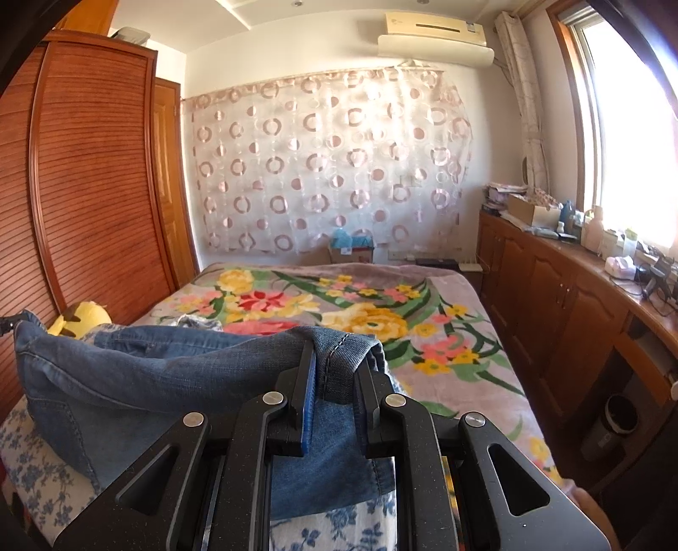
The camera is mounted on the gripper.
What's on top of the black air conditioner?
The air conditioner is cream-coloured, not black, and nothing is plainly visible on top of it.

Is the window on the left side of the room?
No, on the right.

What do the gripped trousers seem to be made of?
Blue denim.

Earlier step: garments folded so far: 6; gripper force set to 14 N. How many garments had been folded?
6 garments.

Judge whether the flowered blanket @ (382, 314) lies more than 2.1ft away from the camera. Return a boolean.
True

